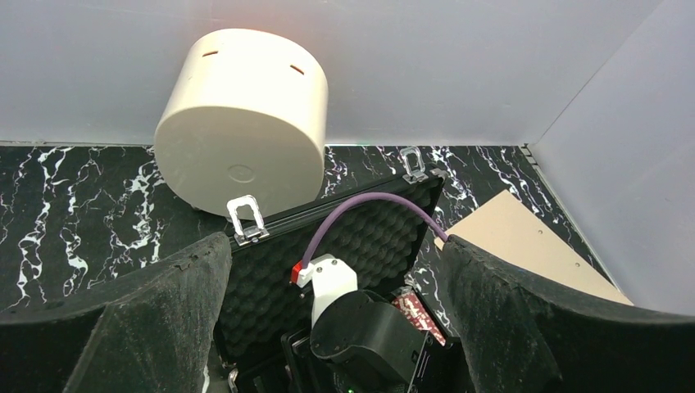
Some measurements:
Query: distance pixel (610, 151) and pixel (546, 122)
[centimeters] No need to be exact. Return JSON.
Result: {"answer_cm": 17}
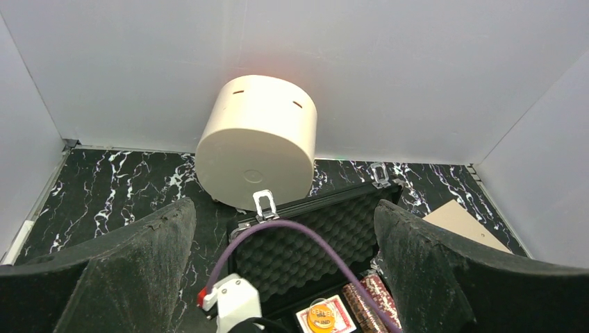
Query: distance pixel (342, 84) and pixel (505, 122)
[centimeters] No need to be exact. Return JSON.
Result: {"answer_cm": 52}
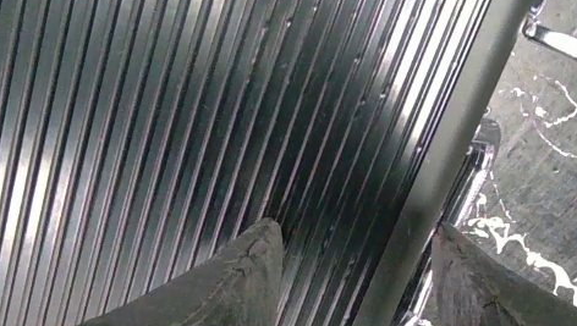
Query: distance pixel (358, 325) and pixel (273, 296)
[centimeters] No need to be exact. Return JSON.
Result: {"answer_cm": 5}
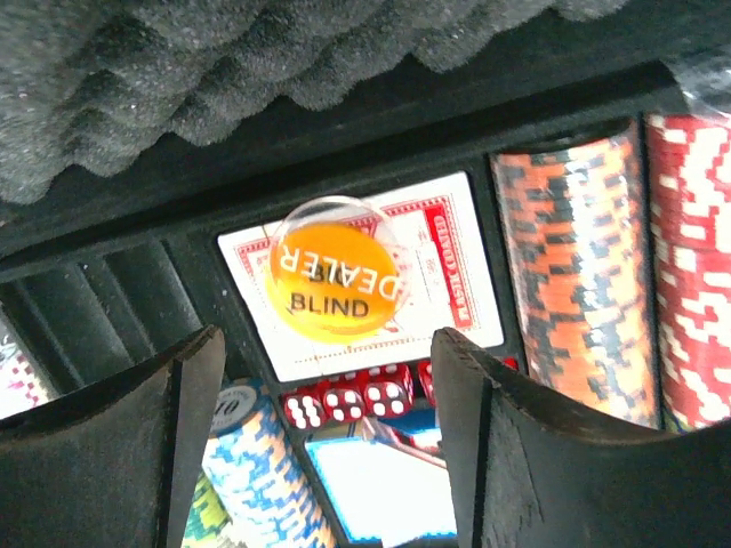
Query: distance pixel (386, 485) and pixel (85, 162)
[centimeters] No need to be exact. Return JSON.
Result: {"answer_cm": 17}
